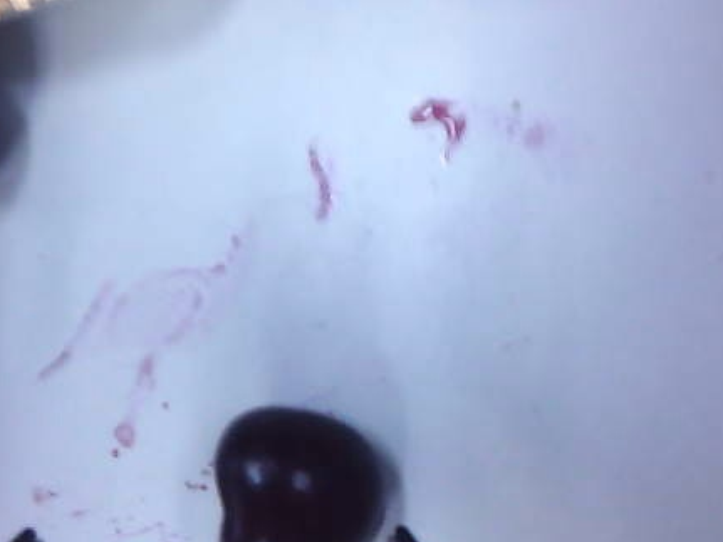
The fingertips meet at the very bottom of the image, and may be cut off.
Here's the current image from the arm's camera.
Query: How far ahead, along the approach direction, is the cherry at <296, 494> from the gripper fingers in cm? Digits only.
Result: 1.7
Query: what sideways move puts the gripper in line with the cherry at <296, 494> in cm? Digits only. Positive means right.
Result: 1.0
